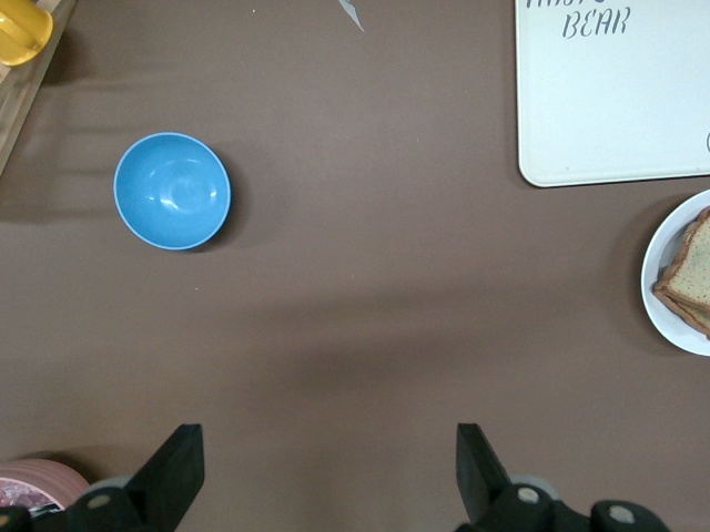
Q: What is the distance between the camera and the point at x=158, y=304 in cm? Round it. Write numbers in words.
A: fifty-six centimetres
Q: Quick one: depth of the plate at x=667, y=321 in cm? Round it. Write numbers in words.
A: fifty-six centimetres
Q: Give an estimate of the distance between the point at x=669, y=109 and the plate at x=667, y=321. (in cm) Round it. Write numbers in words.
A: twenty-seven centimetres
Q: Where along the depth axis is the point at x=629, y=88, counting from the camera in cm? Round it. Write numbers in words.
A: fifty-three centimetres
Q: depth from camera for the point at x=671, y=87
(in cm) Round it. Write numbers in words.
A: fifty-three centimetres
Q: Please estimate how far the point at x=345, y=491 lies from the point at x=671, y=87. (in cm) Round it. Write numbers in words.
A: sixty-eight centimetres
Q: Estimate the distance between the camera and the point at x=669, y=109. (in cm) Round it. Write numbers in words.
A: fifty-four centimetres
